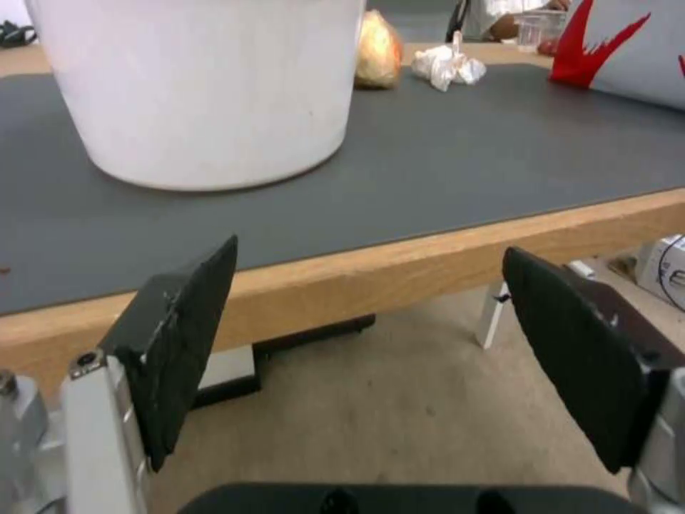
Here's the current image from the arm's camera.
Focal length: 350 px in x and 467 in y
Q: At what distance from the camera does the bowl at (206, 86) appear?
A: 6.8 in
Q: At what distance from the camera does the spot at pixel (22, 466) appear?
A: 2.7 in
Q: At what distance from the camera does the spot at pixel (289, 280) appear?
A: 6.0 in
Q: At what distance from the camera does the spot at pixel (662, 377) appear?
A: 2.7 in
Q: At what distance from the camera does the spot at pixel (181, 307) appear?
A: 3.5 in
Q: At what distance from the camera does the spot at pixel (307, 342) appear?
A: 48.7 in
